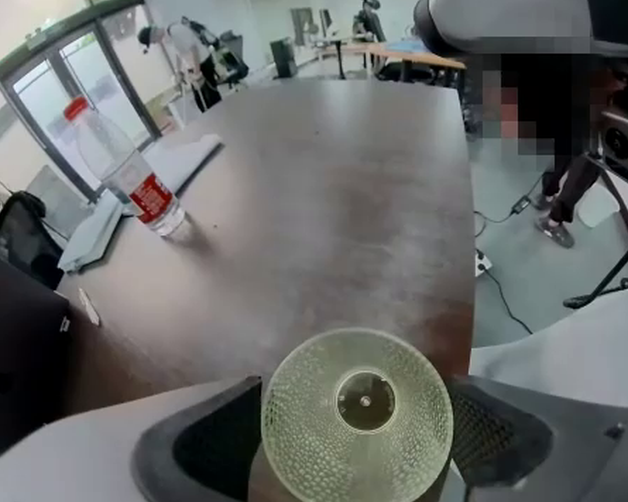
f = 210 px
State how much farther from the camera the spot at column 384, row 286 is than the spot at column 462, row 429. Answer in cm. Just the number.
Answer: 14.2
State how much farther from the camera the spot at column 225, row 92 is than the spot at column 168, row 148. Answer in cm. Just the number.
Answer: 256.7
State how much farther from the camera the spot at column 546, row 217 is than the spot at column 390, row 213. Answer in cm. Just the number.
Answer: 67.4
